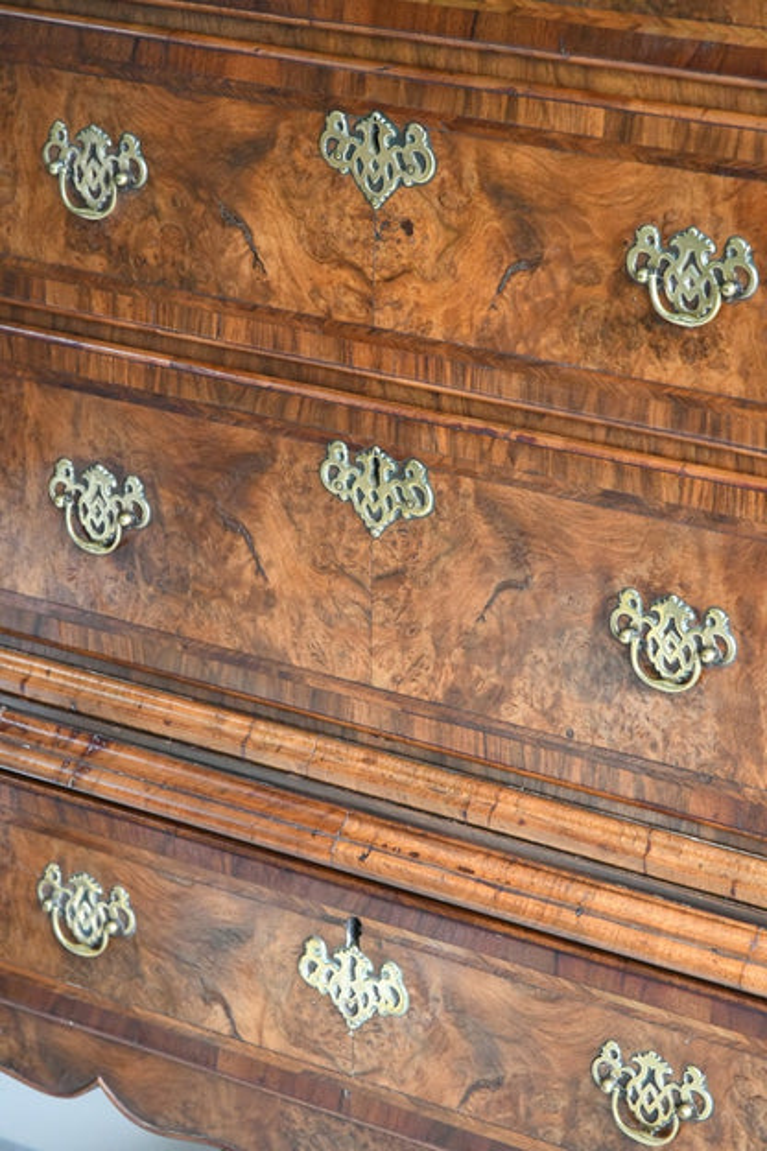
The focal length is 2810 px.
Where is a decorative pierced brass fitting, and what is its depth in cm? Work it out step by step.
Pixel: (690, 273)
Edge pixels: (625, 262), (756, 286)
Size in the image = √((756 - 625)² + (286 - 262)²) = 133 px
Actual size ≈ 10.0 cm
Distance from the camera = focal length × actual size / size in the image = 2810 × 10.0 / 133 = 211.3 cm
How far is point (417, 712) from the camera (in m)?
2.390
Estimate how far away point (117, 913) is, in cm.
254.7
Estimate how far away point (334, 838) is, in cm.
242.0
